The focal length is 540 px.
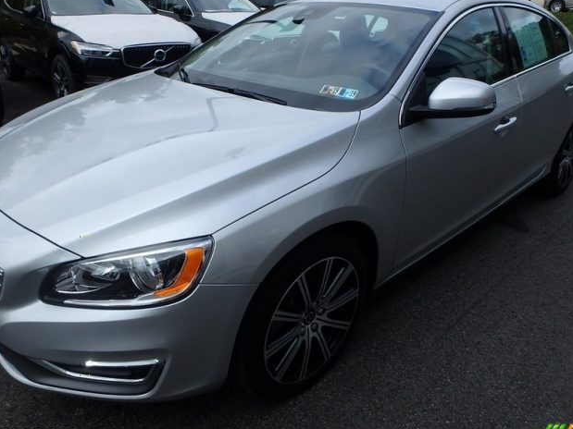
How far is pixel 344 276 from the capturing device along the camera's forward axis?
231cm

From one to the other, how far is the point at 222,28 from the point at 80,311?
26.4 feet

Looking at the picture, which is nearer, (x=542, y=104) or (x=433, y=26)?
(x=433, y=26)

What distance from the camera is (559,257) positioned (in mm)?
3526

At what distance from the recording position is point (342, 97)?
251 centimetres

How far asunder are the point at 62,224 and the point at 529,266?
2.79m

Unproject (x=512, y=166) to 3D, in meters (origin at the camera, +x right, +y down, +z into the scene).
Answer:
(1.39, -0.30, 3.37)

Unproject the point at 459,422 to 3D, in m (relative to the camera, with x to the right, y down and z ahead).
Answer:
(0.69, 0.83, 2.24)

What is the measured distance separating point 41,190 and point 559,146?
3588 millimetres

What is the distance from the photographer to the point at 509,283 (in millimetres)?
3224

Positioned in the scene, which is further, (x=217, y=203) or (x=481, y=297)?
(x=481, y=297)

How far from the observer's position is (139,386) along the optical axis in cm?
183

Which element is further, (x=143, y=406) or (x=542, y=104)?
(x=542, y=104)

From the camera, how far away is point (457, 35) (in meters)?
2.86

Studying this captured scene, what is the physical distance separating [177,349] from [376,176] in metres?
1.07

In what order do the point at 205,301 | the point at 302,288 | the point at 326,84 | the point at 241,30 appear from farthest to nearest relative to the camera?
the point at 241,30, the point at 326,84, the point at 302,288, the point at 205,301

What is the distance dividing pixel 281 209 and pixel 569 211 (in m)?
3.15

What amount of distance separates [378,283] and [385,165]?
2.01 ft

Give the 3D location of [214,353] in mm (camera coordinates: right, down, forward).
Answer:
(-249, 477, 1864)

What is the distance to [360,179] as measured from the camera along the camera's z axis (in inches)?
86.7

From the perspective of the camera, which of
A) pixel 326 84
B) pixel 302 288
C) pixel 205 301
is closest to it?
pixel 205 301

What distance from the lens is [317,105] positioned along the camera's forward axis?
2466mm

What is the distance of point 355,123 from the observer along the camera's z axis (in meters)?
2.30
